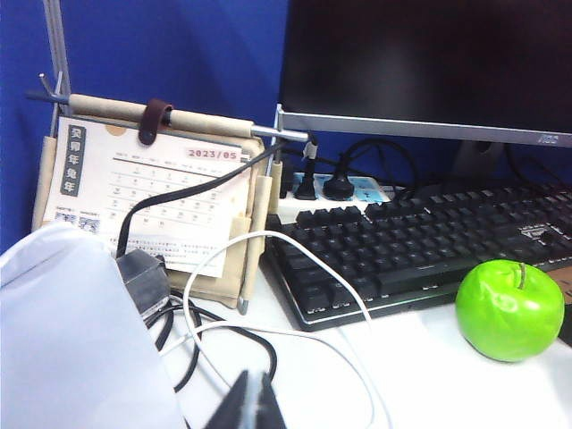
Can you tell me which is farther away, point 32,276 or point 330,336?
Point 330,336, by depth.
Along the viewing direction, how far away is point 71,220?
Maybe 346 millimetres.
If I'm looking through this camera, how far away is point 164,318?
336 millimetres.
